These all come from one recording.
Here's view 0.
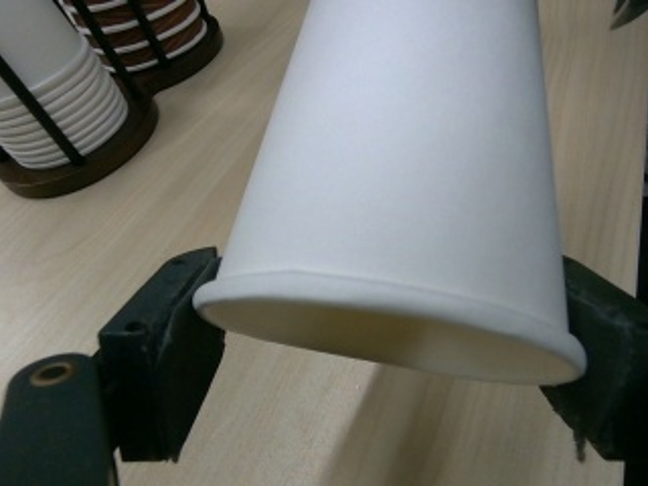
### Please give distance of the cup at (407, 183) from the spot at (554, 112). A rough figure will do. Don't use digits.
one hundred ninety-six millimetres

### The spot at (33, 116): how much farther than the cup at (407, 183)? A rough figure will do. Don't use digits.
one hundred seventy-four millimetres

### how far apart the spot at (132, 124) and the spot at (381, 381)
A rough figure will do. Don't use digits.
two hundred twenty-one millimetres

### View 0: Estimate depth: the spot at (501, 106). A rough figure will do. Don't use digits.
sixty-five millimetres

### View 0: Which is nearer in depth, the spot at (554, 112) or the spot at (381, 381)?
the spot at (381, 381)

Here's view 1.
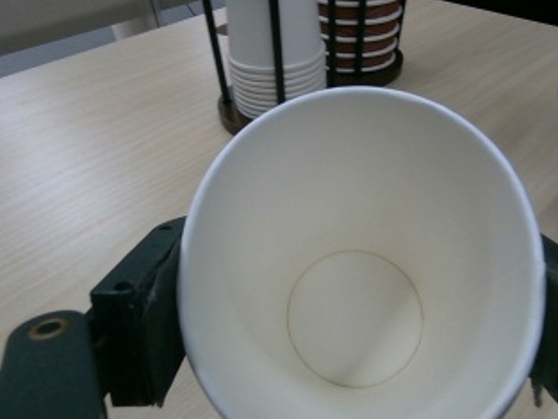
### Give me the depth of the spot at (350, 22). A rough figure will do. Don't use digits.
three hundred eighteen millimetres

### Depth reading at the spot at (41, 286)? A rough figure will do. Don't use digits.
two hundred twenty-seven millimetres

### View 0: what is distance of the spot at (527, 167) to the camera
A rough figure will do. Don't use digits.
sixty-four millimetres

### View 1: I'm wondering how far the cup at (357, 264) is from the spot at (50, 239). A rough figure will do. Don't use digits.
two hundred eight millimetres

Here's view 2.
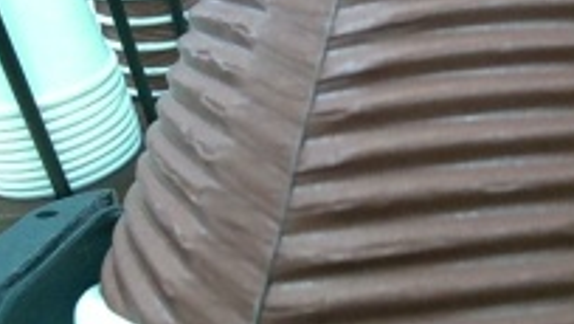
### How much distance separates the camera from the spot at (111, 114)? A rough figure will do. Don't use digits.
two hundred ninety millimetres

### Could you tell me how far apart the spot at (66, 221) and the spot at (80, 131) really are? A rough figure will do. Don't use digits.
two hundred nine millimetres

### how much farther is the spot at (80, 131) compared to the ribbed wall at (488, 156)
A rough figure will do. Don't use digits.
two hundred twenty-seven millimetres

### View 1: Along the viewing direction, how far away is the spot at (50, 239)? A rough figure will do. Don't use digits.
two hundred fifty-two millimetres

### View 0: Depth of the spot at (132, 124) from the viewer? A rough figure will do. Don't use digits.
two hundred seventy-three millimetres

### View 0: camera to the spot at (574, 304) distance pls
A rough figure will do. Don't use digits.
seventy millimetres

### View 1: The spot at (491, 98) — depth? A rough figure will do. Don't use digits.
three hundred twenty-four millimetres

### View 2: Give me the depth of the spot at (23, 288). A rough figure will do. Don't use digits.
seventy millimetres

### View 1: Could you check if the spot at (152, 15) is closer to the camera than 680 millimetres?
no

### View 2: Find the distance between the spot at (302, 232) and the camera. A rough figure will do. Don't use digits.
fifty-four millimetres

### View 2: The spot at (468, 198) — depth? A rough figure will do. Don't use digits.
fifty-one millimetres

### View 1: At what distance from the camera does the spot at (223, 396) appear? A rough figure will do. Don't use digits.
sixty-eight millimetres

